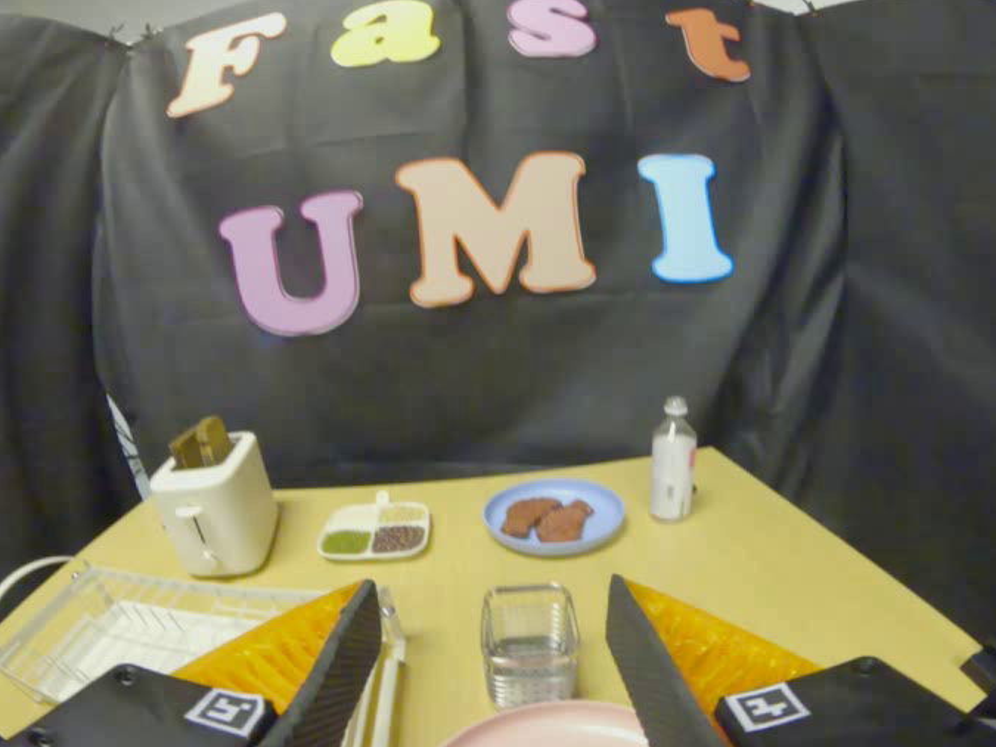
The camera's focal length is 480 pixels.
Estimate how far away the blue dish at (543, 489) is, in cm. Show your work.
Actual size ≈ 19.9 cm
Edges: (484, 517), (624, 517)
Size in pixels = 624 − 484 = 140 px
Depth = focal length × actual size / size in pixels = 480 × 19.9 / 140 = 68.2 cm
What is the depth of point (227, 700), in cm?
6.1
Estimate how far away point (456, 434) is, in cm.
95.2
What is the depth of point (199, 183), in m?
0.750
